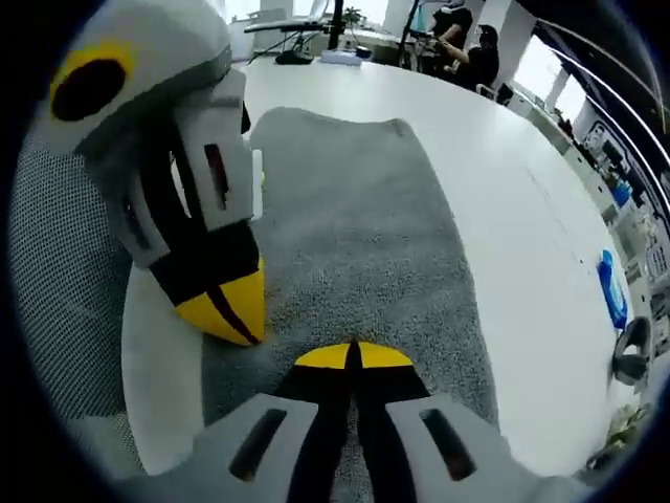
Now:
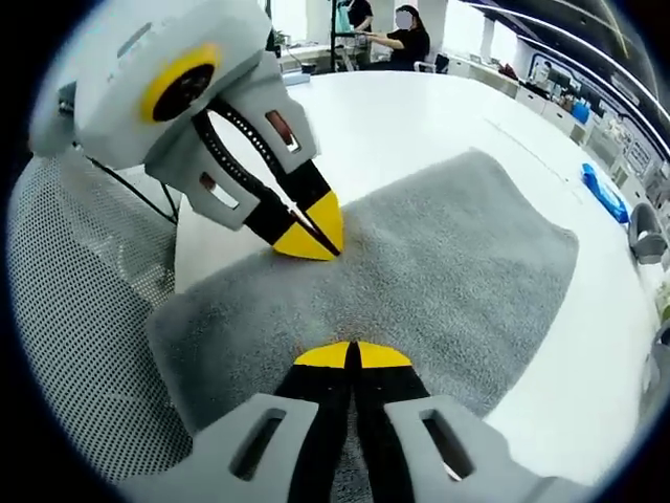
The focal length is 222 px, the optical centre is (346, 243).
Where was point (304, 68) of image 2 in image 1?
[358, 52]
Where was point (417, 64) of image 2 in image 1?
[479, 86]
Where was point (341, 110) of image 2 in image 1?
[378, 105]
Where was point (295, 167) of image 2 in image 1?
moved
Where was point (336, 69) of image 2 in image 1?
[400, 64]
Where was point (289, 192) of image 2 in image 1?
moved
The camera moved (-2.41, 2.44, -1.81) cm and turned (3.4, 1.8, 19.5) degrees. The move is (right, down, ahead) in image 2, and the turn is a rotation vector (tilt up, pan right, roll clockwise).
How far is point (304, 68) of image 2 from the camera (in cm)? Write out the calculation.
Match in image 1: (358, 52)
Lens distortion: too large to triangulate
Depth ≈ 46.6 cm
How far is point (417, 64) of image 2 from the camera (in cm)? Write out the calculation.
Match in image 1: (479, 86)
Lens distortion: too large to triangulate
Depth ≈ 140.7 cm
